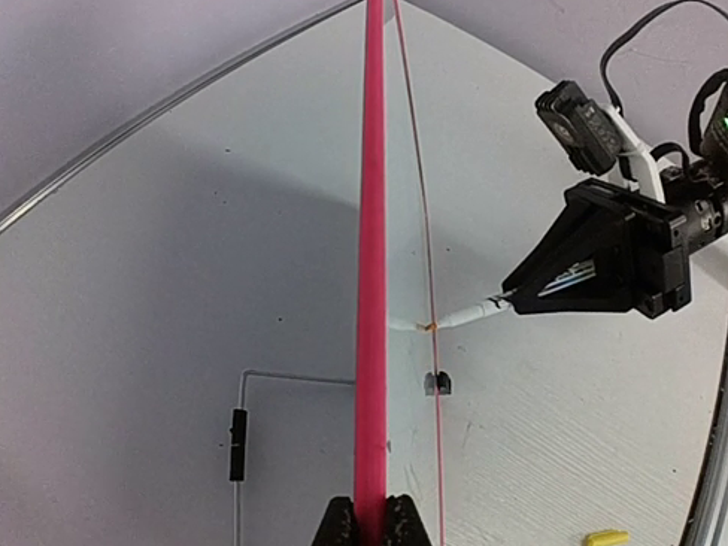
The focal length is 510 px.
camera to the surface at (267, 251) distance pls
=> 18.2 inches
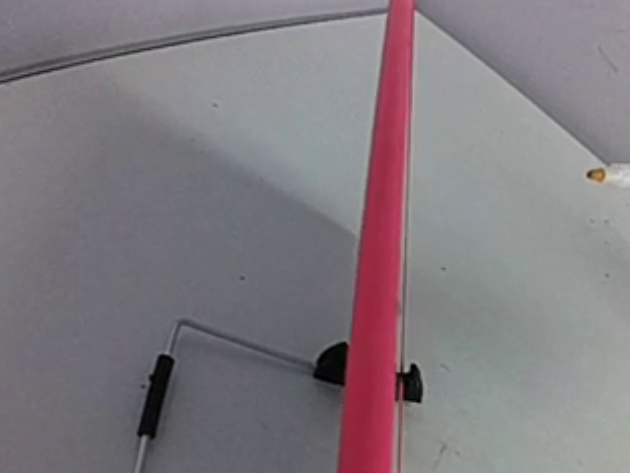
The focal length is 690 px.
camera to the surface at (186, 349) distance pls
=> 17.0 inches
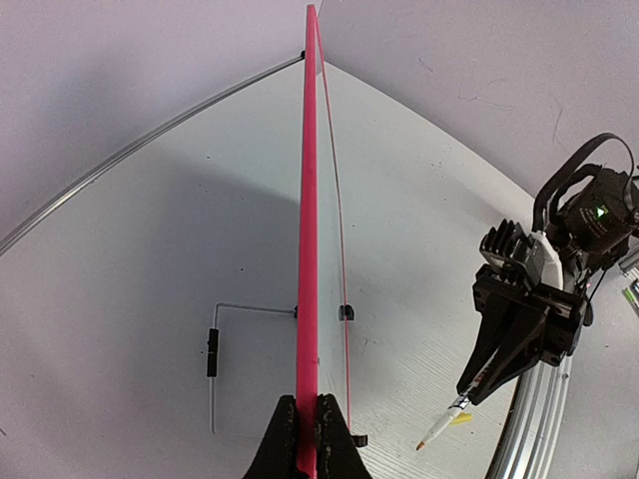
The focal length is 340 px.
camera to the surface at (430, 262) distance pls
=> 20.1 inches
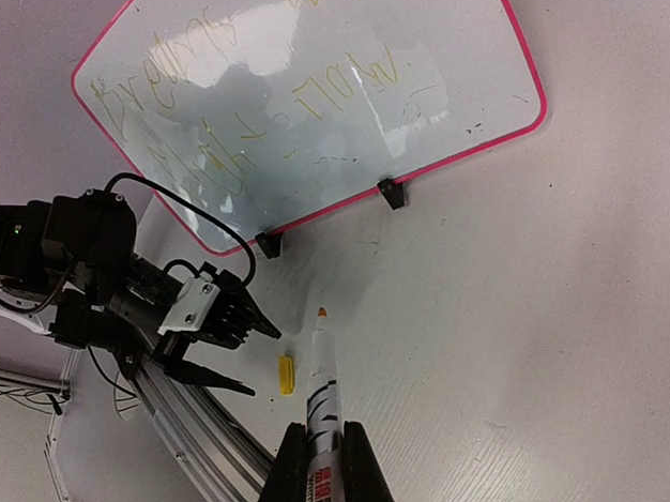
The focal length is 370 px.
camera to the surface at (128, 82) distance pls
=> 12.3 inches
